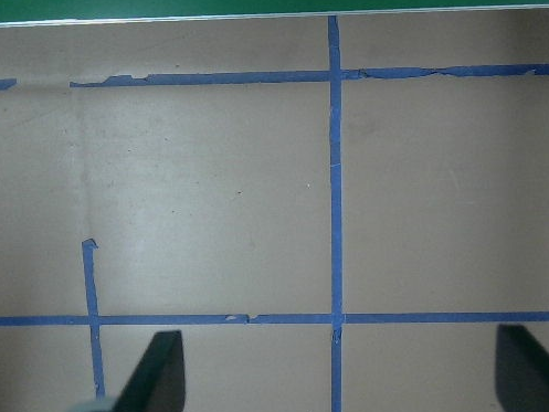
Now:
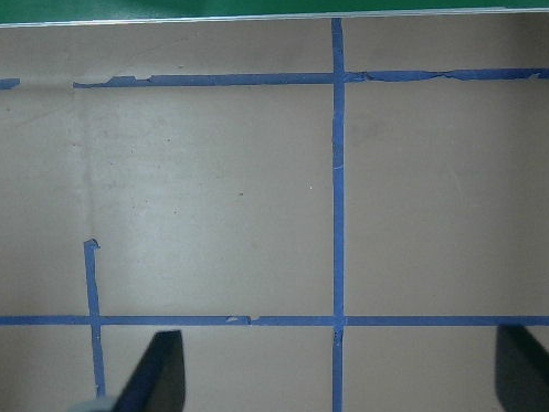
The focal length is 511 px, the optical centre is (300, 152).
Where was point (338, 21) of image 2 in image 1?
[334, 19]
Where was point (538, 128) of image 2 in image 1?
[534, 124]
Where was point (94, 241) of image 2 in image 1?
[92, 241]
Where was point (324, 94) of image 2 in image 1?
[320, 92]
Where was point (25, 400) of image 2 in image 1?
[24, 401]
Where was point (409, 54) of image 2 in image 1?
[405, 52]
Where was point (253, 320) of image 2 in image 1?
[252, 319]
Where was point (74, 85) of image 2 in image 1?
[71, 85]
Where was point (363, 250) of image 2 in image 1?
[362, 247]
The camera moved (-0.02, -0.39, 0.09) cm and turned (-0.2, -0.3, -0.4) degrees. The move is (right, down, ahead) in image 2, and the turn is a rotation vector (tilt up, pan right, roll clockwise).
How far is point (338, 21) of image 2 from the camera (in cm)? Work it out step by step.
Same point in image 1: (334, 19)
Lens distortion: small
With the camera's turn undone = (334, 19) rotated by (0.2, 0.3, 0.4) degrees = (338, 17)
Disparity in y = 17 - 21 = -4 px, too small to triangulate
Depth: about 46.9 cm
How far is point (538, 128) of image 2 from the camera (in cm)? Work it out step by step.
Same point in image 1: (534, 124)
Lens distortion: small
With the camera's turn undone = (534, 124) rotated by (0.2, 0.3, 0.4) degrees = (537, 124)
Disparity in y = 124 - 128 = -4 px, too small to triangulate
Depth: about 47.8 cm
